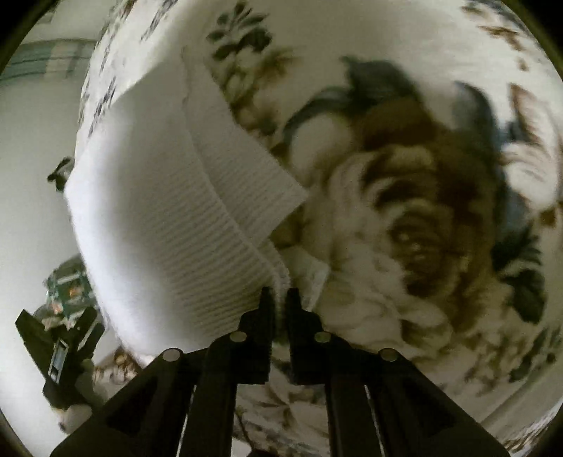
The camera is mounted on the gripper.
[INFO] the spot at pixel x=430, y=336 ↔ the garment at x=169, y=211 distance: 182 mm
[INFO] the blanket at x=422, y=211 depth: 81 mm
